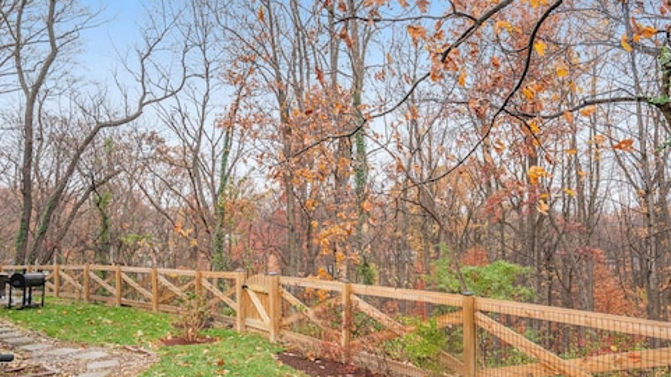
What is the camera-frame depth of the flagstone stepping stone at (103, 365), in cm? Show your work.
Edge pixels: (86, 366), (118, 362)
Actual span across the view: about 41.2 cm
Span in the image = sqrt((118 - 86)^2 + (366 - 362)^2) = 32 px
Focal length: about 450 px
Distance from the camera = focal length * actual span / span in the image = 450 * 41.2 / 32 = 579.4 cm
